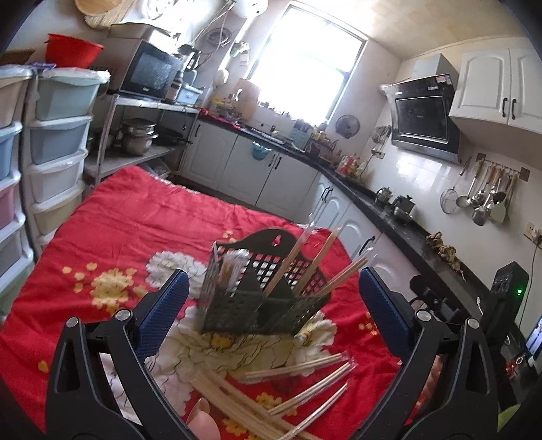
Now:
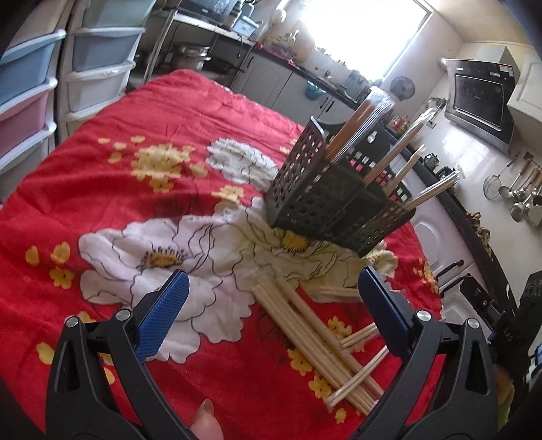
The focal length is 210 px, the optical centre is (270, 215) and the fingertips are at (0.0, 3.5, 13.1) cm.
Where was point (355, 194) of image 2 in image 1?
[260, 302]
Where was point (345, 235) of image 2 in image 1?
[268, 324]
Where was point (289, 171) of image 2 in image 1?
[206, 288]
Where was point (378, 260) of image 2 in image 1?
[312, 333]
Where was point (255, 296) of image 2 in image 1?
[193, 386]
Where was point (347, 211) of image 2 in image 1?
[261, 312]
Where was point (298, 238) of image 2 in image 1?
[223, 338]
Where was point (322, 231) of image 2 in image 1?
[247, 325]
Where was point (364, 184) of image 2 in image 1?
[265, 295]
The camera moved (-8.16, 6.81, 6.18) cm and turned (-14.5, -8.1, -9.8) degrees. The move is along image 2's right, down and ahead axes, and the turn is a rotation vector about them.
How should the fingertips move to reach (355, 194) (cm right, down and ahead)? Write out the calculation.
Match in image 1: (260, 302)
Lens distortion: too large to triangulate
Depth: about 21.2 cm
Right of the camera: about 9.2 cm
Down from the camera: about -2.3 cm
Offset = (right, down, depth) - fingertips = (9.2, -2.3, 21.2) - (0.0, 3.5, 13.1) = (9.2, -5.8, 8.1) cm
Between the fingers? no
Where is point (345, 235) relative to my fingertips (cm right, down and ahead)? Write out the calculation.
Match in image 1: (268, 324)
Lens distortion: too large to triangulate
Depth: about 26.4 cm
Right of the camera: about 9.9 cm
Down from the camera: about 2.5 cm
Offset = (right, down, depth) - fingertips = (9.9, 2.5, 26.4) - (0.0, 3.5, 13.1) = (9.9, -1.0, 13.3) cm
Between the fingers? no
